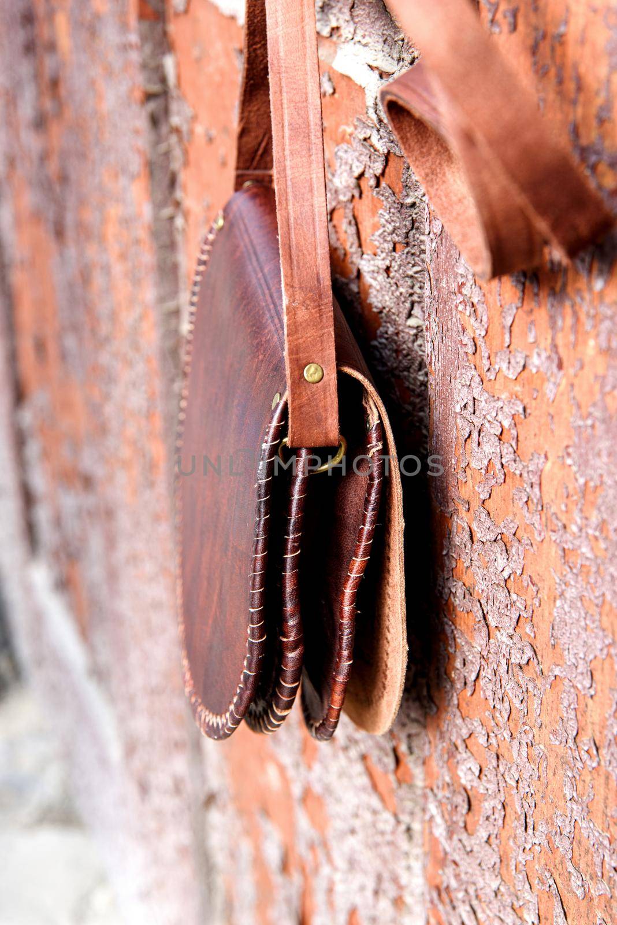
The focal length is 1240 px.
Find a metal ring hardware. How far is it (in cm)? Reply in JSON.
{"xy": [323, 465], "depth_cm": 47.0}
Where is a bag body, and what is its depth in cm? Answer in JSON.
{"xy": [282, 517], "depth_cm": 48.2}
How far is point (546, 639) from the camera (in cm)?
45.9
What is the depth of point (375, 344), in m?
0.537
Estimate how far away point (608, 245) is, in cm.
39.5
